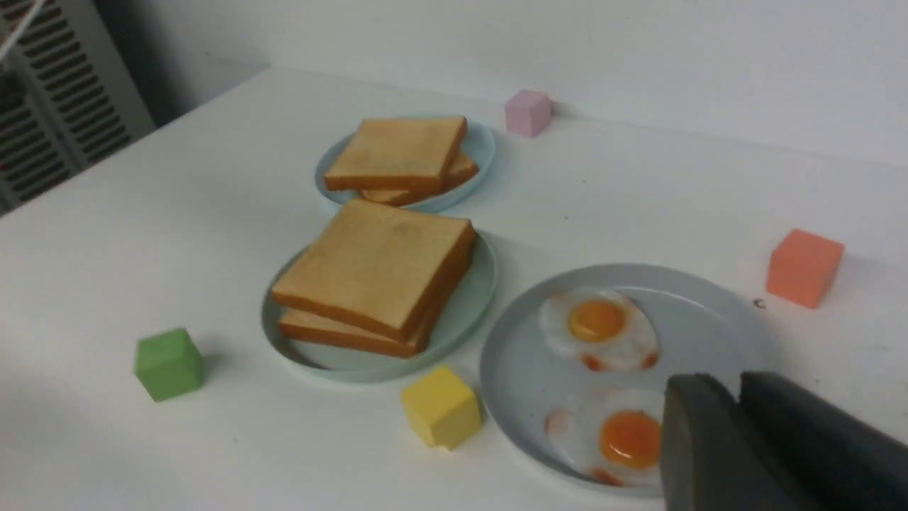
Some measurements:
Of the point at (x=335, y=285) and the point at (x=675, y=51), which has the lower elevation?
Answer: point at (x=335, y=285)
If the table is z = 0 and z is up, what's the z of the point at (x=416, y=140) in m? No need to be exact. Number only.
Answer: 0.04
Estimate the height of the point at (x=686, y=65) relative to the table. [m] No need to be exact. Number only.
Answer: 0.07
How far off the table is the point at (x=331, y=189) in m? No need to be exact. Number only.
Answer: 0.02
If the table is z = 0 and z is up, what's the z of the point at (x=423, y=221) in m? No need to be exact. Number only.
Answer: 0.05
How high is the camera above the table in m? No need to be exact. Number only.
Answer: 0.34
